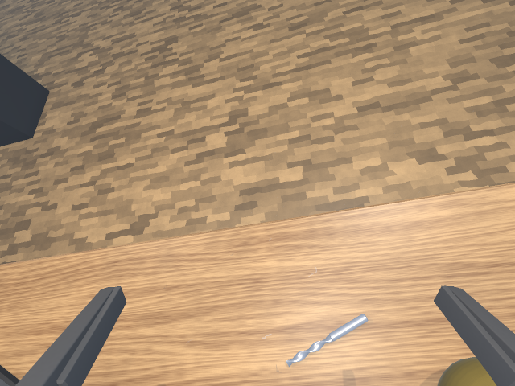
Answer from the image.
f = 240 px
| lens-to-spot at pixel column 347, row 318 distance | 6.5 inches |
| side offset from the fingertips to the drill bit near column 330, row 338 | 1.6 inches right |
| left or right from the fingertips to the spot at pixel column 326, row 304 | right |
